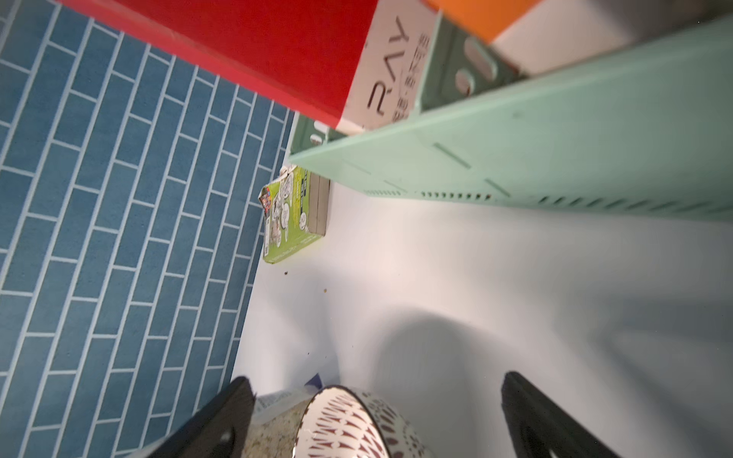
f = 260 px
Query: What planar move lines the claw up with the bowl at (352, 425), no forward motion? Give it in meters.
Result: Left by 0.012 m, then down by 0.086 m.
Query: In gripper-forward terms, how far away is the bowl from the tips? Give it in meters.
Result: 0.034 m.
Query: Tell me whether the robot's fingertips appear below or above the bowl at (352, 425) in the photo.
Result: Above.
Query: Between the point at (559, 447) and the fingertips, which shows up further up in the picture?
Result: The fingertips.
